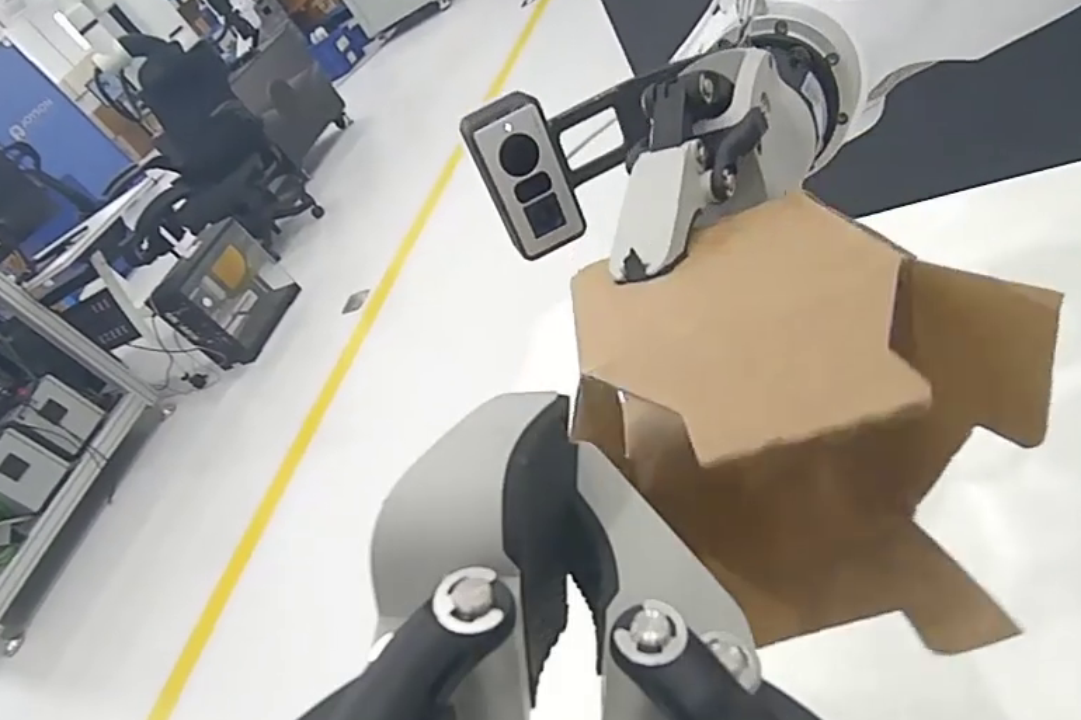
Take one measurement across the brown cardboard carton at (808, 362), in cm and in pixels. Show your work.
Actual size ≈ 12.0 cm
Opposite edges: (778, 641), (826, 208)
Size in pixels = sqrt((826 - 778)^2 + (641 - 208)^2) = 436 px
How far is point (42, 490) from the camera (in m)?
2.502
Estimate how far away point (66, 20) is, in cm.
339.8
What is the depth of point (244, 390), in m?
2.720
